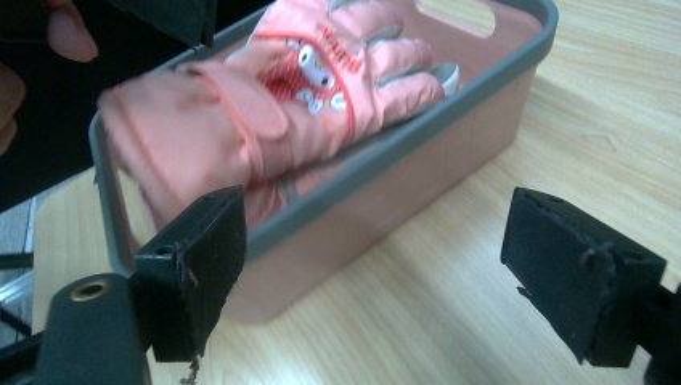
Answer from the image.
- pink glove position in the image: (265, 97)
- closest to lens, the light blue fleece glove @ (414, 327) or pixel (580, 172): Not visible.
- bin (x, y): (448, 127)
